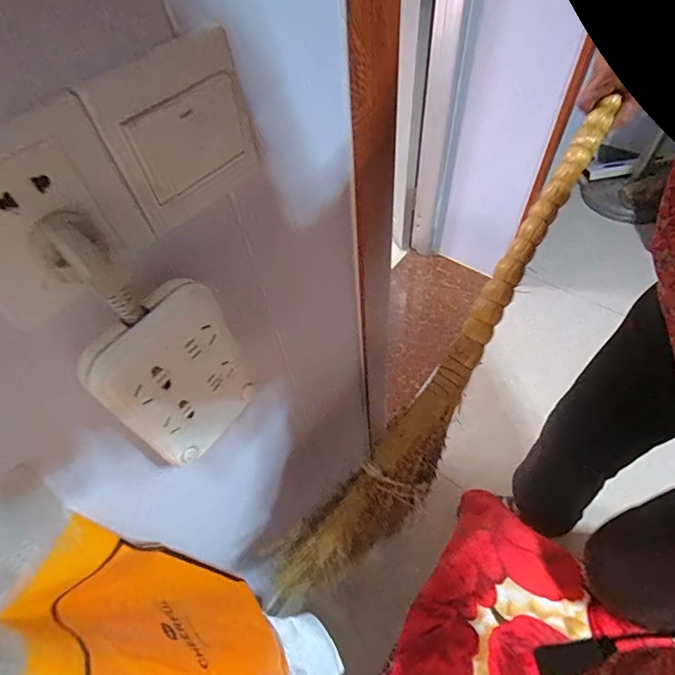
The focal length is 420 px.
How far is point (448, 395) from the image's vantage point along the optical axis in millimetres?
590

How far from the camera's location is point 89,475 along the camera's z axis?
31.5cm

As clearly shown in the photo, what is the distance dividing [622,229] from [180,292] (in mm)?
1826

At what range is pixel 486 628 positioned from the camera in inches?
23.67

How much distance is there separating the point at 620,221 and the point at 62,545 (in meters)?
1.898

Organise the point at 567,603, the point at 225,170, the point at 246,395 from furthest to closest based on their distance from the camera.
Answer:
the point at 567,603
the point at 246,395
the point at 225,170

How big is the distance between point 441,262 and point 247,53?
138.1 centimetres

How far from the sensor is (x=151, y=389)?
0.251 m

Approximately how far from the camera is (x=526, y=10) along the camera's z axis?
1064 millimetres

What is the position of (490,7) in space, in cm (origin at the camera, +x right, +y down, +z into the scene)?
(36.5, -78.7, 101.1)

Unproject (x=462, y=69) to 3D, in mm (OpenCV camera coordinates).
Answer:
(326, -698, 1104)

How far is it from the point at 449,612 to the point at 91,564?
0.501 meters

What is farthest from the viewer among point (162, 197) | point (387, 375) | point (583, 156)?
point (387, 375)

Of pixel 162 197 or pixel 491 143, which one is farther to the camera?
pixel 491 143

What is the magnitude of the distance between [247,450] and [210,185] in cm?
34.7

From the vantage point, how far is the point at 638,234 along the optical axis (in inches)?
61.35

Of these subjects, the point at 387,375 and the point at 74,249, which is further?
the point at 387,375

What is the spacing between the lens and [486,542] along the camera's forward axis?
0.664 meters

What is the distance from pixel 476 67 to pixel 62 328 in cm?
124.1

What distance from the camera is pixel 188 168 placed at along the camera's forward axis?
245 mm

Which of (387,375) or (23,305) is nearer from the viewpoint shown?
(23,305)

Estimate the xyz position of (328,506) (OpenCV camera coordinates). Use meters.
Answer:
(-0.011, 0.216, 0.543)

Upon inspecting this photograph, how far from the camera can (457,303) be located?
1455mm
